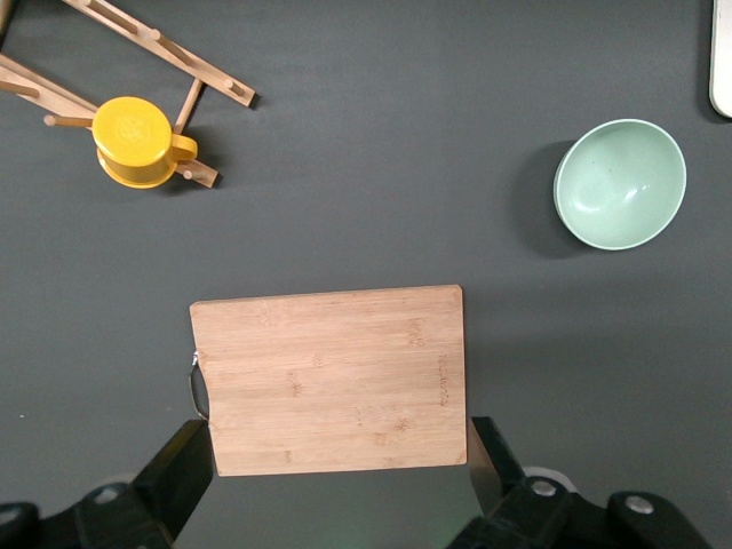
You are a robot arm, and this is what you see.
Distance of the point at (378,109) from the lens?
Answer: 49.8 centimetres
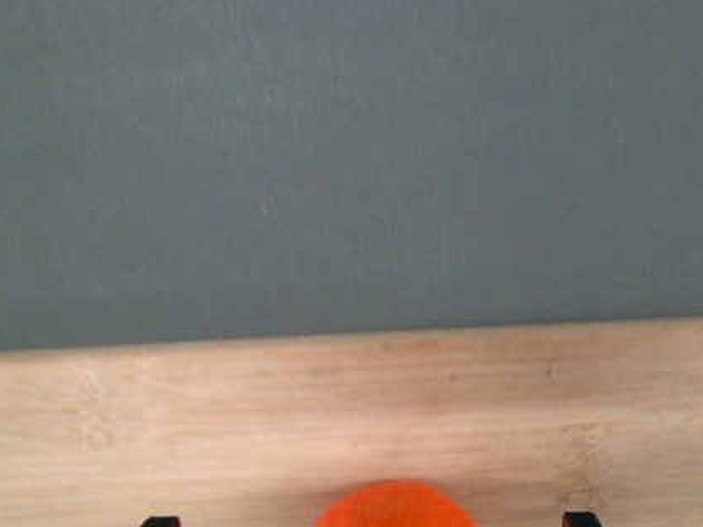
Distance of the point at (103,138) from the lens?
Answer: 25.0 centimetres
